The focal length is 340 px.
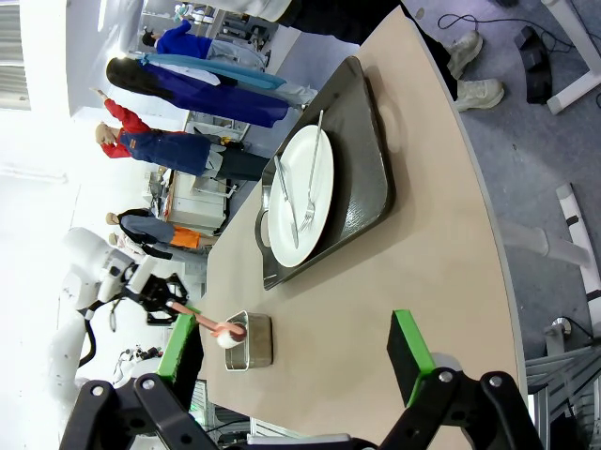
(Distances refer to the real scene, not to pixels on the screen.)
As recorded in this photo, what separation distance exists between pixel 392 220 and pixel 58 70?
16.670ft

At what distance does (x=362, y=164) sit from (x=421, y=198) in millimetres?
125

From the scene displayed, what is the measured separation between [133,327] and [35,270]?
1.969 meters

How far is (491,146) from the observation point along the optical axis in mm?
1151

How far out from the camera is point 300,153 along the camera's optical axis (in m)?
0.629

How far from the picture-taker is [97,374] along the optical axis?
4.429m

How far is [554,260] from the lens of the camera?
885mm

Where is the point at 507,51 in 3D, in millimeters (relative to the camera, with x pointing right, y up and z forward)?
(840, 736, 1068)

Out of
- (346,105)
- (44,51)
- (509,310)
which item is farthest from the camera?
(44,51)

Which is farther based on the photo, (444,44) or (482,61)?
(444,44)

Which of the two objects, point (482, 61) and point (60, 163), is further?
point (60, 163)

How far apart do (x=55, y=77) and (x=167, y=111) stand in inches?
71.78

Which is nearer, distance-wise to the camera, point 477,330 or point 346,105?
point 477,330

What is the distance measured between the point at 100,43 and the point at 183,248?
3154mm

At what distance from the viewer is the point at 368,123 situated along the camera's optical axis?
464 millimetres

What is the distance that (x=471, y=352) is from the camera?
274 mm

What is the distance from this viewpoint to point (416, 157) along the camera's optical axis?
38.0 cm

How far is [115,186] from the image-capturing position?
219.75 inches

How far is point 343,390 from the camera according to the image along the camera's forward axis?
44.0cm

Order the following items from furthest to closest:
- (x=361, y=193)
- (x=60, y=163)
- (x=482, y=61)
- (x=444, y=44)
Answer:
(x=60, y=163) > (x=444, y=44) > (x=482, y=61) > (x=361, y=193)

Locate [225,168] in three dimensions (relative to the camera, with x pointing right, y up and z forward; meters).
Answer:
(-0.601, 0.501, 2.634)

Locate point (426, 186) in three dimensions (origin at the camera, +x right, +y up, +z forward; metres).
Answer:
(0.139, 0.050, 0.359)

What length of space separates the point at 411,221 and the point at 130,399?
345 millimetres
